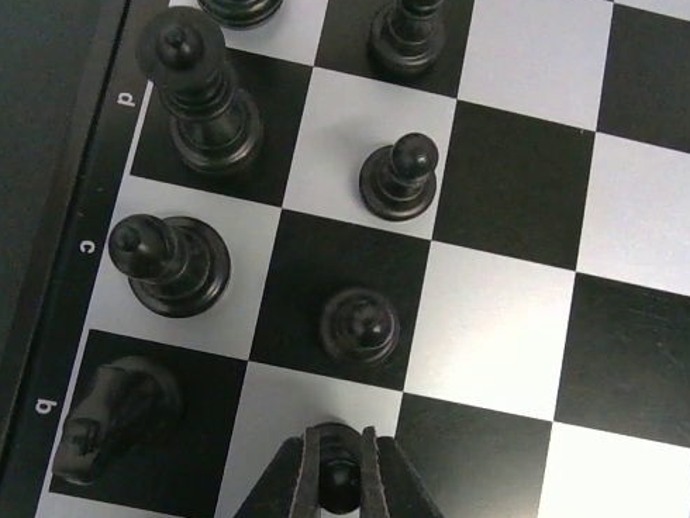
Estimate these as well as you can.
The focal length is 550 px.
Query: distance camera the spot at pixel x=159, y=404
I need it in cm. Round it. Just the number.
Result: 10
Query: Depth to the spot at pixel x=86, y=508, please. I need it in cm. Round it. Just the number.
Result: 10
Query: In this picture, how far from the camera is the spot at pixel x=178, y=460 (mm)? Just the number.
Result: 104
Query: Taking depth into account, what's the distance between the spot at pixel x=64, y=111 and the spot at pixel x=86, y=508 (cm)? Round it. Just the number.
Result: 9
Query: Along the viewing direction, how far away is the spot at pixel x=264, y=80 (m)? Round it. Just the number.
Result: 0.12
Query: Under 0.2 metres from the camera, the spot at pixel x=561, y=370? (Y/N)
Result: Y
